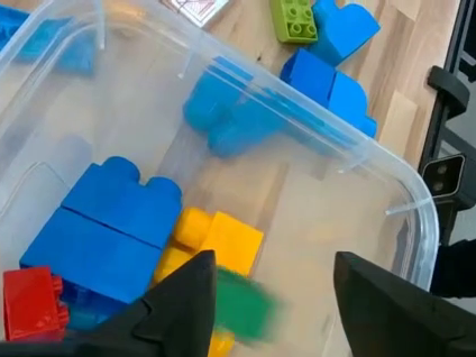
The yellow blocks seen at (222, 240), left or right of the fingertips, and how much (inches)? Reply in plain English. The side offset from the fingertips to the yellow blocks seen at (222, 240) works out to 1.0 inches to the left.
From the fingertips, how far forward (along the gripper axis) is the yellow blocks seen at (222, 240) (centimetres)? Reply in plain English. Looking down the gripper's axis, the fingertips are behind the yellow blocks seen at (222, 240) by 12.9 centimetres.
